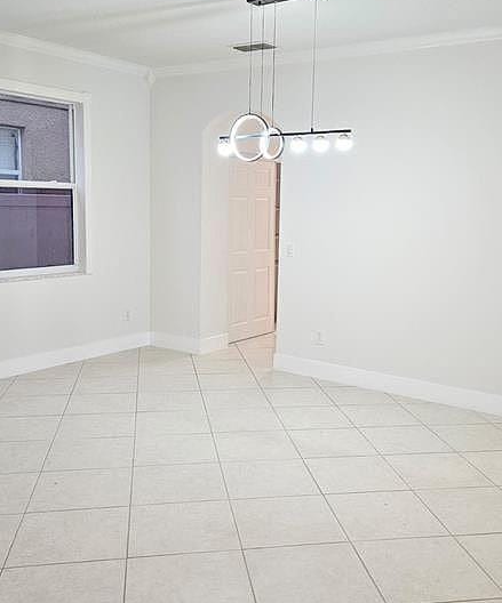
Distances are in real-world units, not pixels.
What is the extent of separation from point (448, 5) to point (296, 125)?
6.08 feet

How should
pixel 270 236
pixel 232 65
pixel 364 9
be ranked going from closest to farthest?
pixel 364 9
pixel 232 65
pixel 270 236

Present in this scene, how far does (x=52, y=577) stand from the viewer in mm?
2779

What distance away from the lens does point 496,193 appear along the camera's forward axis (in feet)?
15.1

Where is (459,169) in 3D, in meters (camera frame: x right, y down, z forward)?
(1.54, -0.98, 4.76)

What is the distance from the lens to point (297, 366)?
5.88 metres

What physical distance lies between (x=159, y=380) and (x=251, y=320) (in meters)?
1.96

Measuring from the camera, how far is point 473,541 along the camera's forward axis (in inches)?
120

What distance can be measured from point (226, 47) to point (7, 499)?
3742 millimetres

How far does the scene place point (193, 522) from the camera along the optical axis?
10.6ft

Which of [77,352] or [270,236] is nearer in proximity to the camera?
[77,352]

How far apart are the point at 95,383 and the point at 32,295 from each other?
97 cm

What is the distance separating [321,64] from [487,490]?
3.56 m

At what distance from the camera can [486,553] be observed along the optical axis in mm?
2951

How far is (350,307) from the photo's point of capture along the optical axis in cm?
547

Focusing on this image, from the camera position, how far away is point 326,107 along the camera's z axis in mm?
5410

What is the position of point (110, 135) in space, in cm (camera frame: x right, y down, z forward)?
(-132, -157, 619)

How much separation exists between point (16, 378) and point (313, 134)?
10.4 ft

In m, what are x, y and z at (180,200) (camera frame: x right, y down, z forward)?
(-0.69, -1.00, 6.48)

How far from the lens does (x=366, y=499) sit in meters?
3.48

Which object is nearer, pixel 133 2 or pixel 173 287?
pixel 133 2

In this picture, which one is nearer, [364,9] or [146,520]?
[146,520]

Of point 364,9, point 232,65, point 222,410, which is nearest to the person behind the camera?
point 364,9
